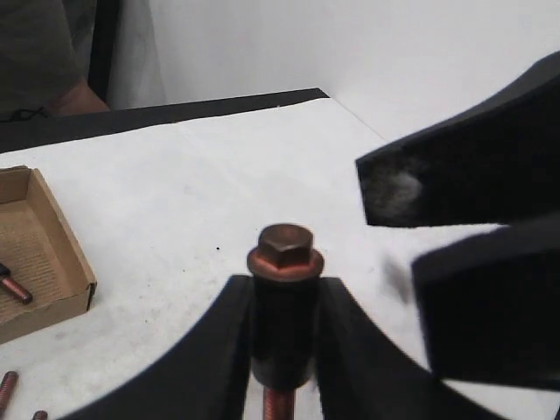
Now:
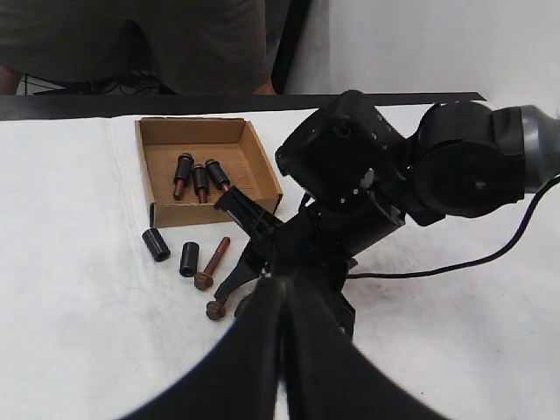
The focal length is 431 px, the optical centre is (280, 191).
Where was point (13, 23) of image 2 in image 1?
out of view
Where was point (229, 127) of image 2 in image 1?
[7, 180]
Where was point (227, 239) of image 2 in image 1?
[13, 374]
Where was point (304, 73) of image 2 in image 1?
[130, 67]
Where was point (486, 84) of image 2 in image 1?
[328, 79]
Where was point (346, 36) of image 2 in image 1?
[172, 25]
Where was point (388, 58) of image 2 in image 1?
[223, 51]
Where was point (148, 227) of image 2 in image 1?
out of view
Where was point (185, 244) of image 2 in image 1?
out of view
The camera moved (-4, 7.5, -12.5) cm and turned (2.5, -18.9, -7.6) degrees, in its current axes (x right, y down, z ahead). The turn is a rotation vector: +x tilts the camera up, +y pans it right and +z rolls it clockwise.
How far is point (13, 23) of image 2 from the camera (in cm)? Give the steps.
Same point in image 1: out of view, so can't triangulate
Depth ≈ 90.5 cm
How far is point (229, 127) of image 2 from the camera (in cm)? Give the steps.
Same point in image 1: (7, 180)
Lens distortion: small
Corrected for the turn = (7, 180) rotated by (-2.5, 18.9, 7.6) degrees = (179, 177)
Disparity in x = 179 − 229 = -50 px
Pixels from centre = 179 − 280 = -101 px
Depth = (focal length × move right − pixels from centre × move ahead) / disparity = (431 × (-4) − (-101) × (-12.5)) / (-50) = (-1724 − 1262.5) / (-50) = -2986.5 / (-50) = 59.7 cm
